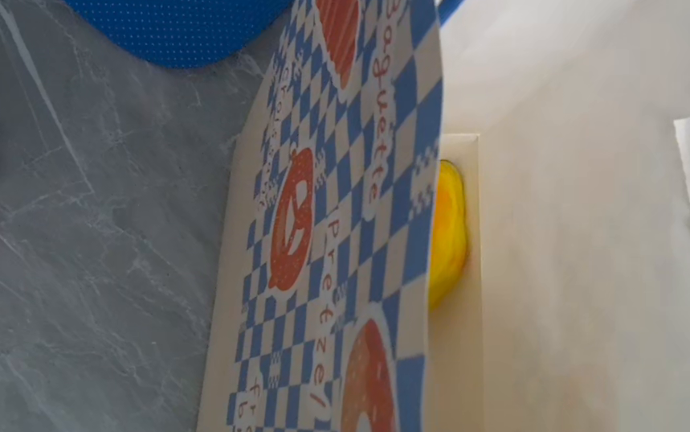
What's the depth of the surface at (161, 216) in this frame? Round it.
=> Roughly 35 cm from the viewpoint.
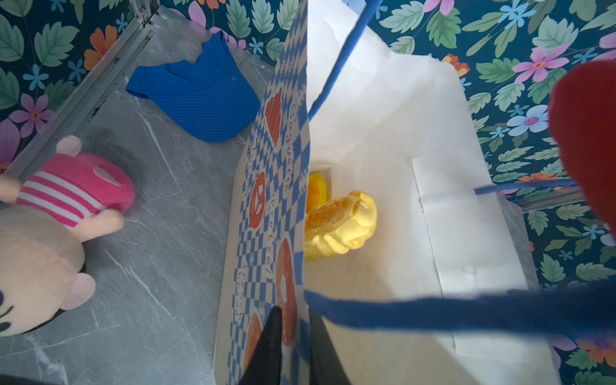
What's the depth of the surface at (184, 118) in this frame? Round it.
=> Roughly 35 cm from the viewpoint.
